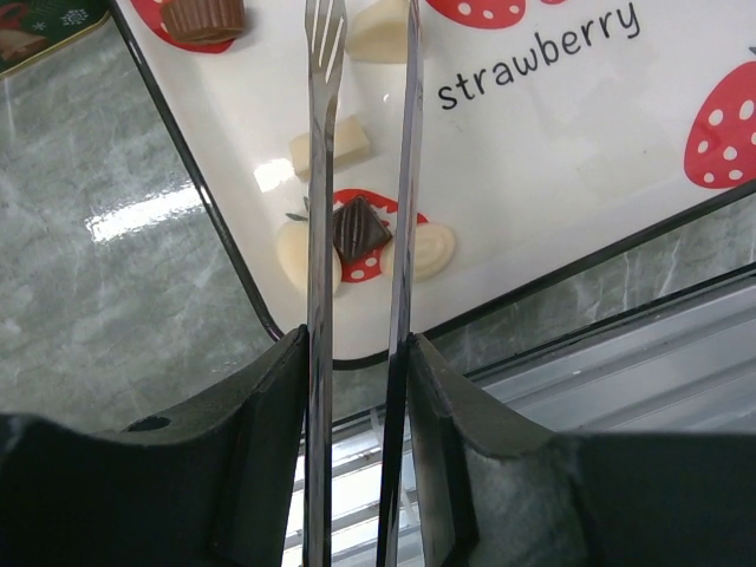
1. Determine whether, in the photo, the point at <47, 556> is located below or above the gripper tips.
below
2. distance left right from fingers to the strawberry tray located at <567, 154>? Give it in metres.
0.101 m to the right
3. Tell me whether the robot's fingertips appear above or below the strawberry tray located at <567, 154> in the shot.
below
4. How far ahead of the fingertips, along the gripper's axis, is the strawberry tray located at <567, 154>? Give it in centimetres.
12.0 cm
